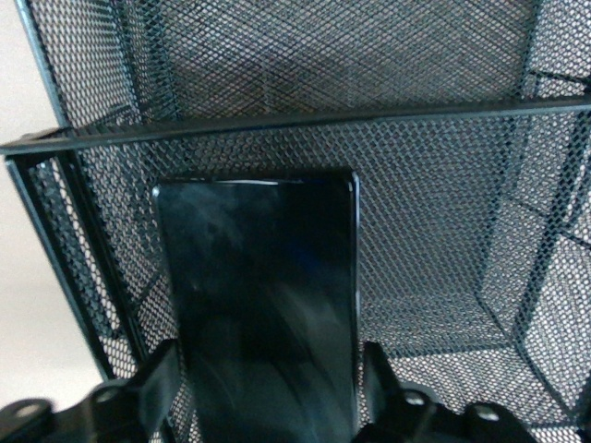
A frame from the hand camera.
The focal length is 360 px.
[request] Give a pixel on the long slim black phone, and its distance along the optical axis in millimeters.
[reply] <259, 295>, 137 millimeters
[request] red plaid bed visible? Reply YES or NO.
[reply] NO
